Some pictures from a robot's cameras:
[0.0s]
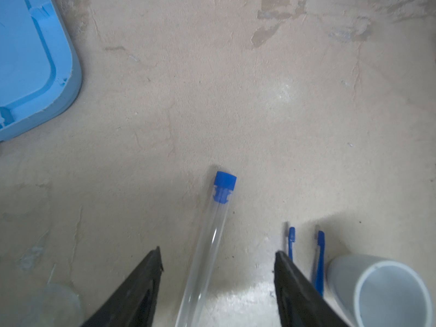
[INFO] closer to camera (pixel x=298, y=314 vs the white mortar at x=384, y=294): pixel x=298, y=314
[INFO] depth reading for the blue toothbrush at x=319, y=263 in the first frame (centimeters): 13.5
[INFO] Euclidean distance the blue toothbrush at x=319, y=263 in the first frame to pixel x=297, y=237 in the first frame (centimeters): 2.1
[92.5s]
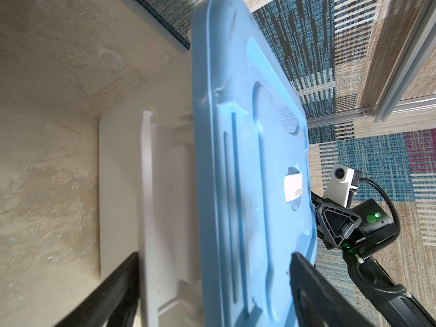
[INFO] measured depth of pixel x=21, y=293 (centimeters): 14.6
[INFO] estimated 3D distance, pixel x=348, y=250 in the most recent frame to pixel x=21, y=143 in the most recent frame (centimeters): 52.7
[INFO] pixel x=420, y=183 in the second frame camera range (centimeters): 58.7
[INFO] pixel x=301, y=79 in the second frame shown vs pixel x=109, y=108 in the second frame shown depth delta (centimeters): 29.4
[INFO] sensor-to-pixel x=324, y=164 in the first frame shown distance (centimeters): 15.2
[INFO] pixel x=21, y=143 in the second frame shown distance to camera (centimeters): 15.1
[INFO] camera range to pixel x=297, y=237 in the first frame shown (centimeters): 14.2
